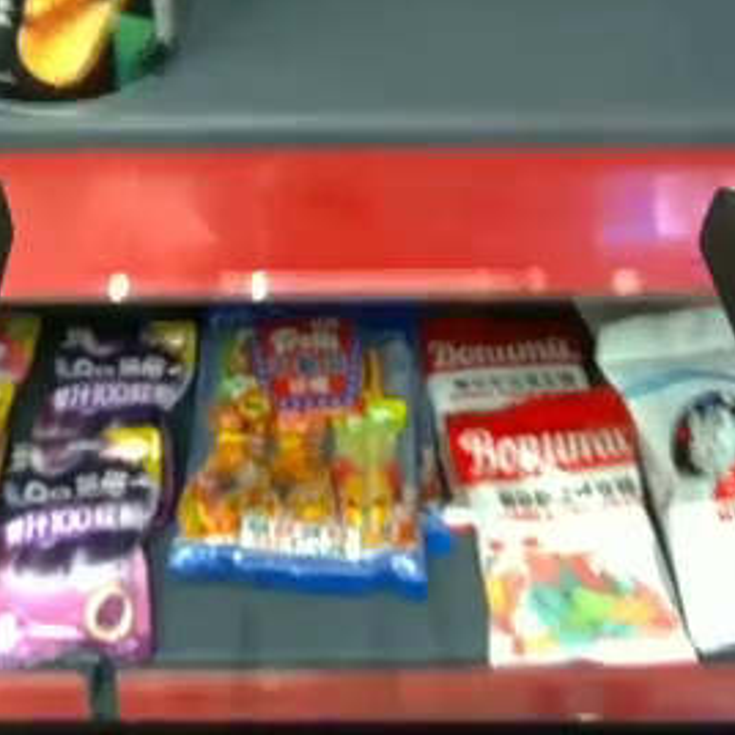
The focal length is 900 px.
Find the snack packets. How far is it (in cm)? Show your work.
Position in the image: (297, 475)
Edge pixels: (193, 443), (418, 450)
Apparent size = √((418 − 193)² + (450 − 443)²) = 225 px
True size ≈ 15.1 cm
Distance from the camera = focal length × true size / apparent size = 900 × 15.1 / 225 = 60.4 cm
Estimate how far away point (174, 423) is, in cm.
63.6
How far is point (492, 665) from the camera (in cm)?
54.3
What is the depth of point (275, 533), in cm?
56.5
